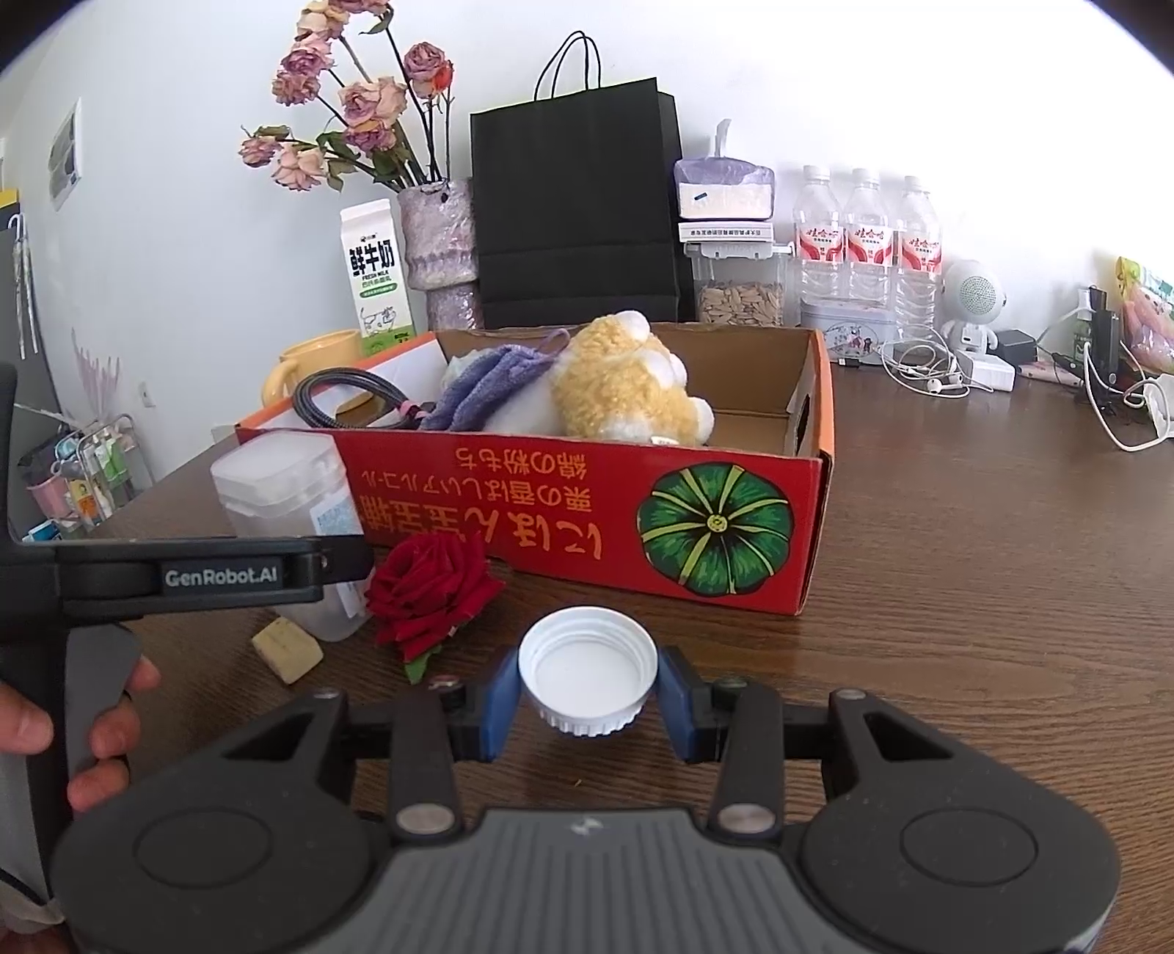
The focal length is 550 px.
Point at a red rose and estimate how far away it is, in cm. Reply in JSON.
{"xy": [434, 581], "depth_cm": 20.1}
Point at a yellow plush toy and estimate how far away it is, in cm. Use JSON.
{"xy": [617, 385], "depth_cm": 20.6}
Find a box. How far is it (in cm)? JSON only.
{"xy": [723, 521], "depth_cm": 19.6}
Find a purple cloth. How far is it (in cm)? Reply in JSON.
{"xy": [499, 372], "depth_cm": 25.8}
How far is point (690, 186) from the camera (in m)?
0.479
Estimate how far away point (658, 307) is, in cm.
58.2
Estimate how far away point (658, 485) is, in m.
0.198
